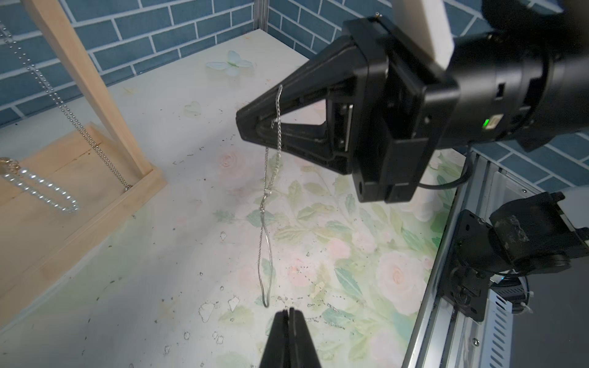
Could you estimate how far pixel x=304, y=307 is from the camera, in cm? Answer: 29.2 cm.
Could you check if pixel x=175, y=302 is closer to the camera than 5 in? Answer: Nope
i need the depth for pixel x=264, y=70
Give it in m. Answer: I'd say 0.550 m.
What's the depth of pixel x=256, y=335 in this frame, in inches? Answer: It's 10.5 in away.
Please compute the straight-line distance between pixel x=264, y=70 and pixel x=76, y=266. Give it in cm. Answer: Around 53.4 cm, point to point.
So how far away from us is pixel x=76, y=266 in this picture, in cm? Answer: I'd say 26.7 cm.
